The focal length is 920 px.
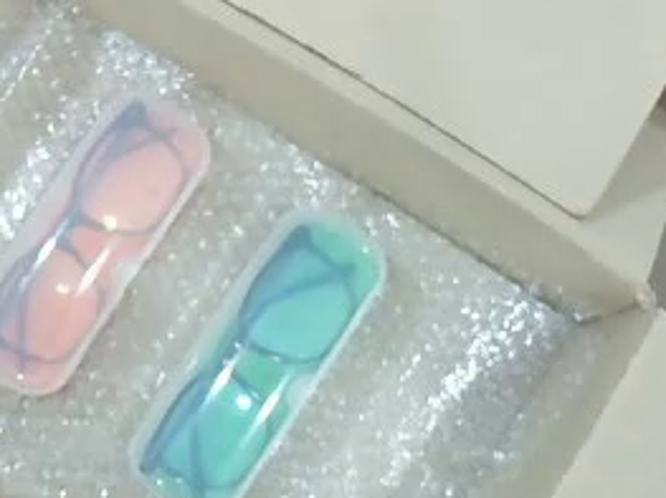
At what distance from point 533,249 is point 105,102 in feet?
0.776

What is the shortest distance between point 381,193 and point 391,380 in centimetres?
9.7

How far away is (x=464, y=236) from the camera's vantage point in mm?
470

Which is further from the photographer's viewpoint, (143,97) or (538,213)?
(143,97)

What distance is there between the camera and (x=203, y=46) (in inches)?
18.19

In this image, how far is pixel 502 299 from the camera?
473 mm

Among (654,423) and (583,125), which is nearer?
(654,423)

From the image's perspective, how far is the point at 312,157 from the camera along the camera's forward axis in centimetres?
48.1

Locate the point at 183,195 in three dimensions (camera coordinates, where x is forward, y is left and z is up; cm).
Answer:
(47.2, 7.7, 2.8)

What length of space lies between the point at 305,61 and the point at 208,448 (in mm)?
196

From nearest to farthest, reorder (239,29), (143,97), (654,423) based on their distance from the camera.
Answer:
(654,423)
(239,29)
(143,97)

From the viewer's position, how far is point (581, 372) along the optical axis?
453 mm

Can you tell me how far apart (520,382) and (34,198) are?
274mm

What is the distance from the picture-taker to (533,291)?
47.3 cm

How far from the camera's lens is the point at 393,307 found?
47.0 centimetres

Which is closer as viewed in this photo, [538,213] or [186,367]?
[538,213]

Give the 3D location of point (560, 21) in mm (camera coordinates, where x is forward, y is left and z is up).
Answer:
(423, -109, 110)

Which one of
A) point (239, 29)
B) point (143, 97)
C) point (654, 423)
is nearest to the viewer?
point (654, 423)

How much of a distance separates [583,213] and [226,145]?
0.612ft

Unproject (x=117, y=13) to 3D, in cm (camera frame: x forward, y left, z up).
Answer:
(48.1, 11.5, 13.0)

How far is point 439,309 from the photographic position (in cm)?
47.0

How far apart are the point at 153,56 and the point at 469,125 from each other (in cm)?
17.4

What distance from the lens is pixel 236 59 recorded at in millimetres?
455
